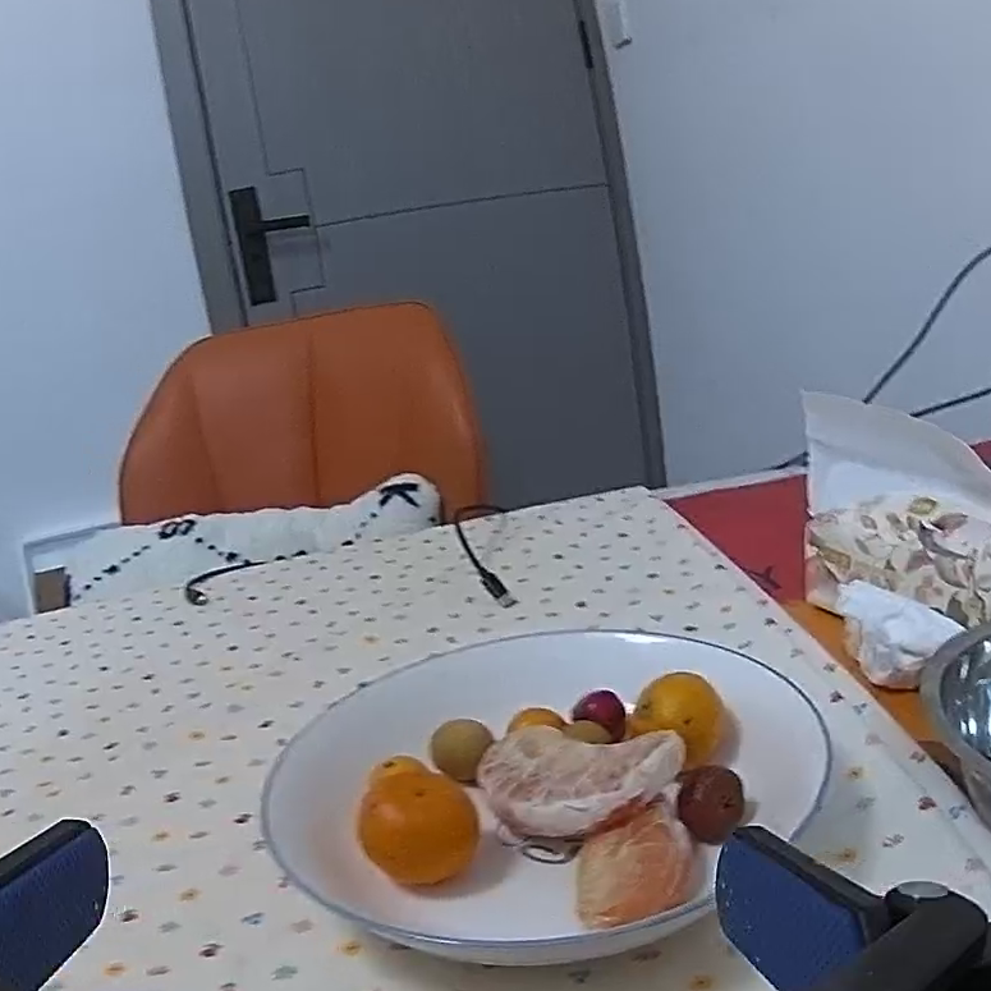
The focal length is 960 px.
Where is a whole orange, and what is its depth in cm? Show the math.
Location: (417, 826)
Edge pixels: (357, 829), (478, 829)
Size in pixels = 478 - 357 = 121 px
Actual size ≈ 4.3 cm
Distance from the camera = focal length · actual size / size in pixels = 960 · 4.3 / 121 = 34.1 cm
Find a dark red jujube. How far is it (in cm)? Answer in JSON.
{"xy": [709, 802], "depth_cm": 31.9}
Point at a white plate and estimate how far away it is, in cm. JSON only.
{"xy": [356, 729], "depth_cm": 40.4}
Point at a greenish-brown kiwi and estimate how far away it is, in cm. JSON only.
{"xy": [459, 743], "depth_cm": 38.9}
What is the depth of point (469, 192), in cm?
180.9
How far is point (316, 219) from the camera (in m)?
1.789
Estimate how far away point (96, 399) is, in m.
1.861
